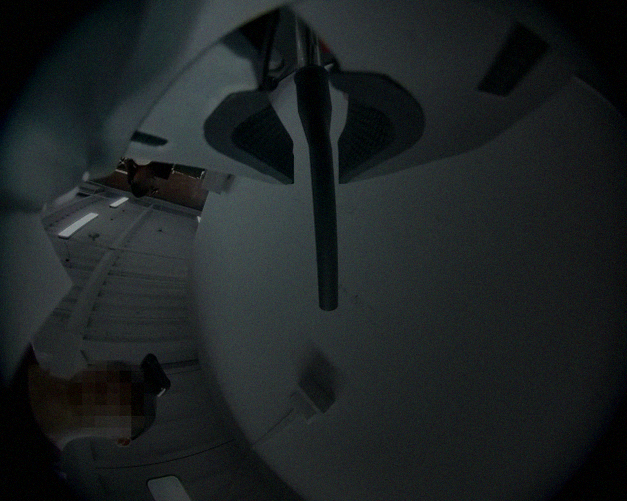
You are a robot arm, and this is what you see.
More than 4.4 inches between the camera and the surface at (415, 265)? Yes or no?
Yes.
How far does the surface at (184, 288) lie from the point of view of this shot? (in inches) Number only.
75.7
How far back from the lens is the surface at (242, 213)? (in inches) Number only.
25.7
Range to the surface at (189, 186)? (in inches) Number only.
211.4
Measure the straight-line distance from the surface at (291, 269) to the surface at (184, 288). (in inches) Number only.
102.9
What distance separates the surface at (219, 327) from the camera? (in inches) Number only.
26.5
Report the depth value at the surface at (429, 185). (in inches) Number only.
8.0
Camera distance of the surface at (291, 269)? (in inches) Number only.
14.9
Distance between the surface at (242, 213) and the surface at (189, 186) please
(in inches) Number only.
305.6
